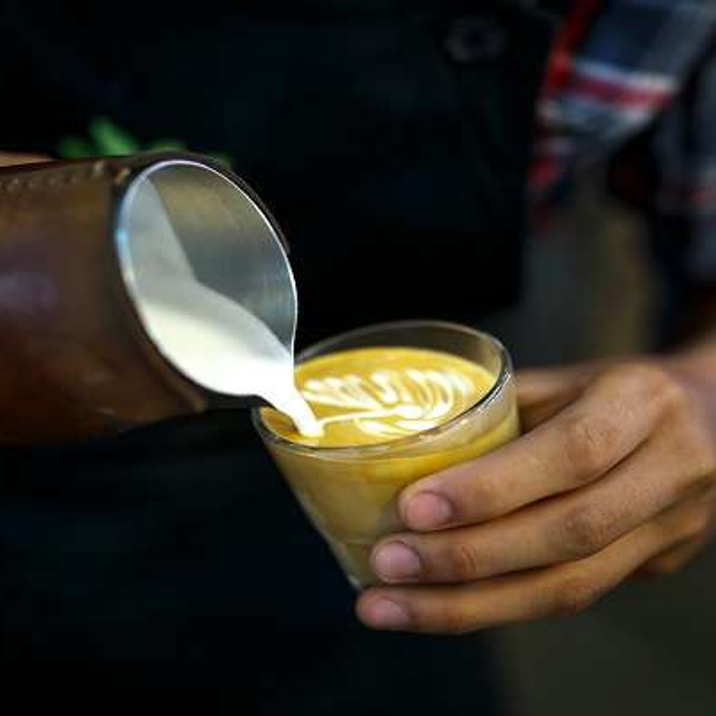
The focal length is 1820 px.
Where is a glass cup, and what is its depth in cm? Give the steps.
Pixel: (403, 460)
Edges: (314, 521), (493, 339)
Size in the image = √((493 − 314)² + (521 − 339)²) = 255 px
Real size ≈ 8.4 cm
Distance = focal length × real size / size in the image = 1820 × 8.4 / 255 = 60.0 cm
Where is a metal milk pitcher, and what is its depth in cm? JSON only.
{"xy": [65, 285], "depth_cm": 49.6}
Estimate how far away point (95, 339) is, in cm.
49.9
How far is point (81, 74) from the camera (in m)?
0.679
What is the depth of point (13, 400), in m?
0.520
